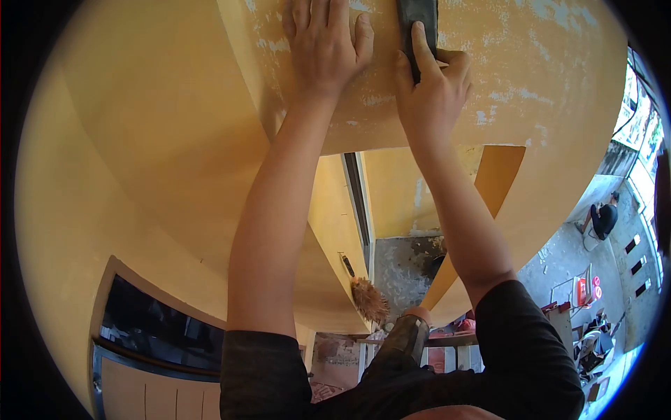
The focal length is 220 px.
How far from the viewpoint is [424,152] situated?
0.228 m

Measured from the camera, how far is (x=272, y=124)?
10.61 inches

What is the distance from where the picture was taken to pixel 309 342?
1.881m

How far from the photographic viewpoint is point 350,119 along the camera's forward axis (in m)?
0.291

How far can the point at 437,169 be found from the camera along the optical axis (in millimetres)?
227

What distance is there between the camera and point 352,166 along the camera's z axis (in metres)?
1.517

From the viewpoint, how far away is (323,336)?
2.075m

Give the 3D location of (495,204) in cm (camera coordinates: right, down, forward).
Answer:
(34.3, -0.1, 39.7)

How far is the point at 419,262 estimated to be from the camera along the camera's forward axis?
8.008 ft

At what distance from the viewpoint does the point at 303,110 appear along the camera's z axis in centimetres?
21.7
